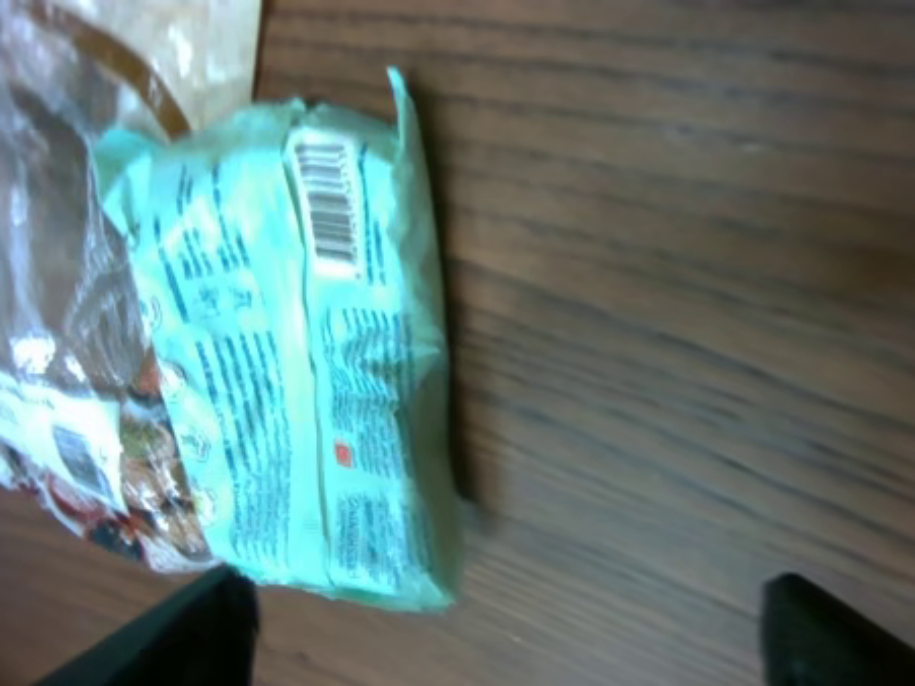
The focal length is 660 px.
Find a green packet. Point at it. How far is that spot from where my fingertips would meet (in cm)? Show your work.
Where the fingertips would meet: at (522, 604), depth ≈ 9.5 cm
Green packet: at (270, 214), depth ≈ 13.5 cm
Ahead = object depth − fingertip depth = 13.5 − 9.5 = 4.0 cm
Right of the fingertips ≈ -5.2 cm
Down from the fingertips ≈ -6.5 cm
Total distance = √(ahead² + right² + down²) = √(4.0² + (-5.2)² + (-6.5)²) = 9.2 cm
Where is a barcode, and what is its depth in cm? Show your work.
Pixel: (323, 161)
Edges: (322, 143), (332, 260)
Span in pixels = √((332 − 322)² + (260 − 143)²) = 117 px
True span ≈ 2.3 cm
Distance from the camera = focal length × true span / span in pixels = 660 × 2.3 / 117 = 13.0 cm
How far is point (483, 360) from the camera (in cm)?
15.8
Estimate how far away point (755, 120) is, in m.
0.116
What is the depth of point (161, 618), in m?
0.075
